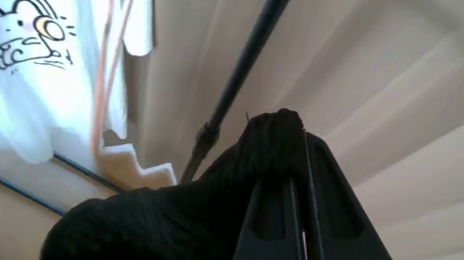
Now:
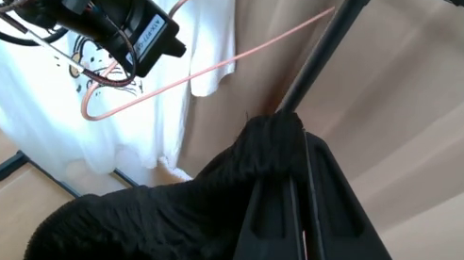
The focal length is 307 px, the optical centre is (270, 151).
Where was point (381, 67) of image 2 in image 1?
[334, 26]
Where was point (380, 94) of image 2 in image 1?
[334, 56]
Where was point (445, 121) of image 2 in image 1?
[400, 82]
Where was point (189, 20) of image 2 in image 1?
out of view
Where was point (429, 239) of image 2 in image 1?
[387, 197]
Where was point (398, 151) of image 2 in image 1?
[355, 114]
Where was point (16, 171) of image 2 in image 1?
out of view
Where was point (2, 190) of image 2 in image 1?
out of view
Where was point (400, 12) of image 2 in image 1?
out of view
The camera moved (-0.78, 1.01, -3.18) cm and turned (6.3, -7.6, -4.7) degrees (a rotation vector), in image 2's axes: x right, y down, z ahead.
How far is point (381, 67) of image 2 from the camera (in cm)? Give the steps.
Match in image 1: (334, 26)
Lens distortion: small
Corrected for the turn = (334, 26) rotated by (-6.3, 7.6, 4.7) degrees = (384, 67)
Parallax in x = 384 - 381 = 3 px, too small to triangulate
Depth ≈ 53.4 cm
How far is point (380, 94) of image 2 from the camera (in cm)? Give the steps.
Match in image 1: (334, 56)
Lens distortion: small
Corrected for the turn = (334, 56) rotated by (-6.3, 7.6, 4.7) degrees = (382, 96)
Parallax in x = 382 - 380 = 2 px, too small to triangulate
Depth ≈ 57.4 cm
